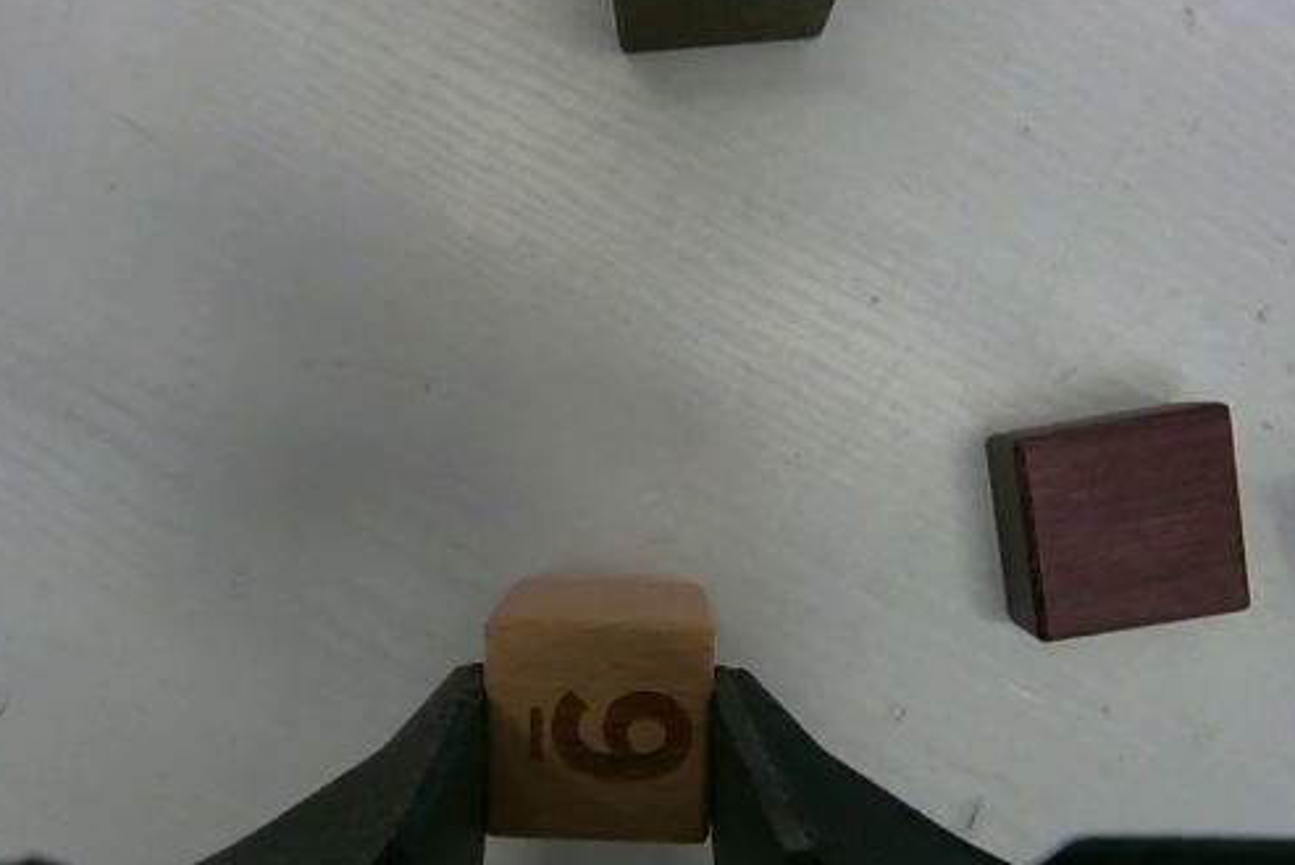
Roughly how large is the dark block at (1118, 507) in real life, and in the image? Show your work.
True span ≈ 2.9 cm
Edge pixels: (1104, 419), (1137, 624)
Apparent span = √((1137 − 1104)² + (624 − 419)²) = 208 px
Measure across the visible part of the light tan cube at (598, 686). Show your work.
True span ≈ 3.5 cm
Edge pixels: (595, 836), (601, 581)
Apparent span = √((601 − 595)² + (836 − 581)²) = 255 px
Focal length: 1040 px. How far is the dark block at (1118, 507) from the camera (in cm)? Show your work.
Distance from the camera = focal length × true span ÷ apparent span = 1040 × 2.9 ÷ 208 = 14.5 cm
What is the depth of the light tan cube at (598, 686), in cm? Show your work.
Distance from the camera = focal length × true span ÷ apparent span = 1040 × 3.5 ÷ 255 = 14.3 cm
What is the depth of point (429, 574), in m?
0.160
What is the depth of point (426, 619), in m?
0.161
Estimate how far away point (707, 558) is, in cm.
15.7
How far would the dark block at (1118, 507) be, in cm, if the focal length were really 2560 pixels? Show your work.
Distance from the camera = focal length × true span ÷ apparent span = 2560 × 2.9 ÷ 208 = 35.7 cm
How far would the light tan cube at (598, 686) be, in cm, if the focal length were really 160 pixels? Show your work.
Distance from the camera = focal length × true span ÷ apparent span = 160 × 3.5 ÷ 255 = 2.2 cm
